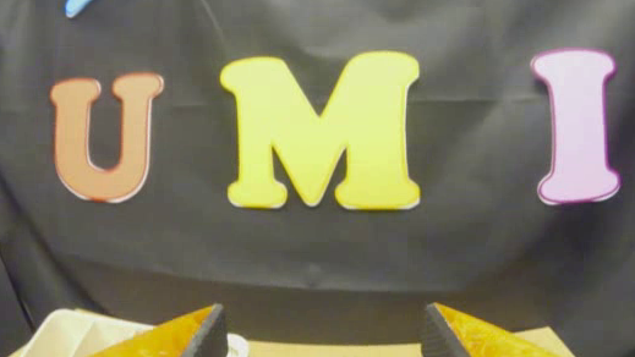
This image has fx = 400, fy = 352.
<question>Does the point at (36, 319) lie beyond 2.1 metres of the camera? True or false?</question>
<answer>False.</answer>
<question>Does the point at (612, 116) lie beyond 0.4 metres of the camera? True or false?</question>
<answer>True.</answer>
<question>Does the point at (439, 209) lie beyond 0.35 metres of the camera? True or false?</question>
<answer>True.</answer>
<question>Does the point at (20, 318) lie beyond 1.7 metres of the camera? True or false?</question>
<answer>False.</answer>
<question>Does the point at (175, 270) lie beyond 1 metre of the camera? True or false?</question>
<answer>False.</answer>
